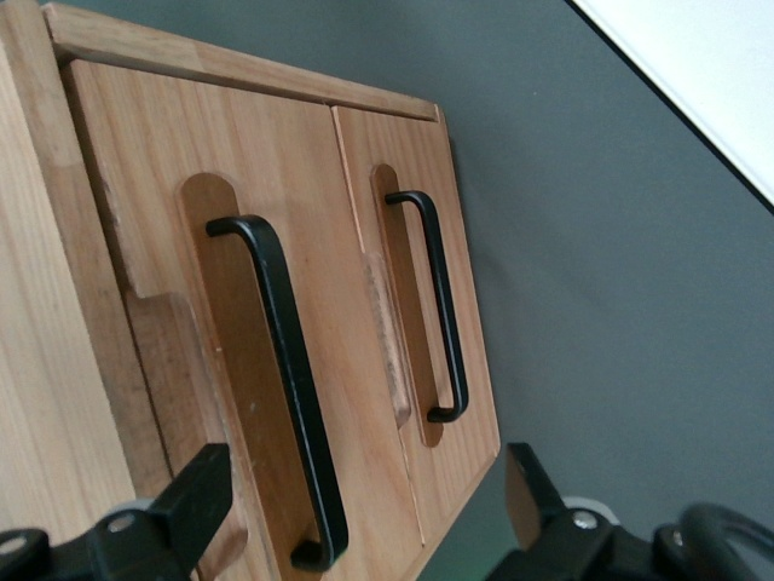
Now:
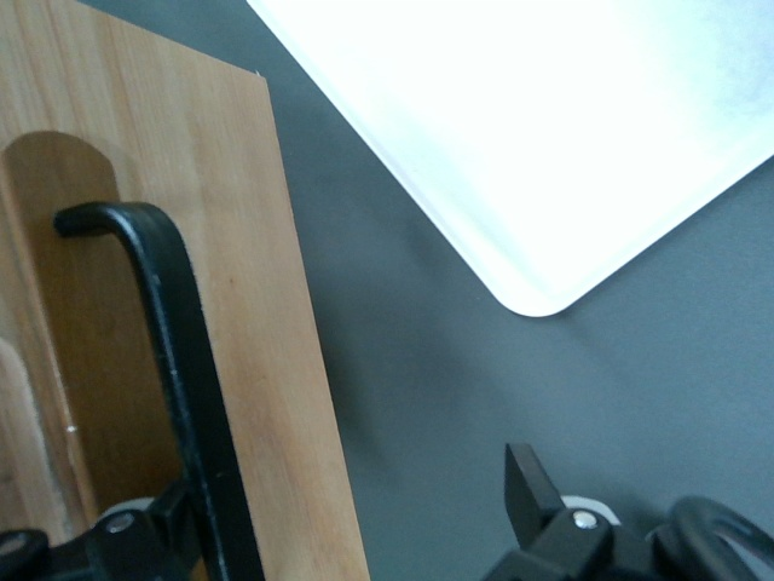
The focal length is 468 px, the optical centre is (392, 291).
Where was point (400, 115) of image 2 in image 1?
[692, 40]
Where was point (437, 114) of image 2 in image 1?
[745, 34]
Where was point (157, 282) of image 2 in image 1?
moved
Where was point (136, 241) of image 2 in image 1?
moved
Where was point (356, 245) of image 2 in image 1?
[613, 188]
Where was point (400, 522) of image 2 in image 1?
[638, 479]
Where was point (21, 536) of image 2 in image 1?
on the gripper
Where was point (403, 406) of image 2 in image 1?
[655, 359]
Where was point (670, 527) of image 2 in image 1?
on the gripper
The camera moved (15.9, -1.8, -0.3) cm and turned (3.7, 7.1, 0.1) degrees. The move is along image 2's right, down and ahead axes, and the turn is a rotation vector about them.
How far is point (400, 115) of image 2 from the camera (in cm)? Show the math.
In image 1: (692, 40)
Lens distortion: small
Corrected for the turn = (692, 40) rotated by (-3.7, -7.1, -0.1) degrees = (608, 92)
Parallax in x = 608 - 400 = 208 px
Pixels from centre = 608 - 392 = 216 px
Depth = (focal length * move right - pixels from centre * move ahead) / parallax = (468 * 15.9 - 216 * (-0.3)) / 208 = (7441.2 - (-64.8)) / 208 = 7506 / 208 = 36.1 cm
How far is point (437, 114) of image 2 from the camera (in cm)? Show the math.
In image 1: (745, 34)
Lens distortion: small
Corrected for the turn = (745, 34) rotated by (-3.7, -7.1, -0.1) degrees = (652, 89)
Parallax in x = 652 - 437 = 215 px
Pixels from centre = 652 - 392 = 260 px
Depth = (focal length * move right - pixels from centre * move ahead) / parallax = (468 * 15.9 - 260 * (-0.3)) / 215 = (7441.2 - (-78)) / 215 = 7519.2 / 215 = 35.0 cm
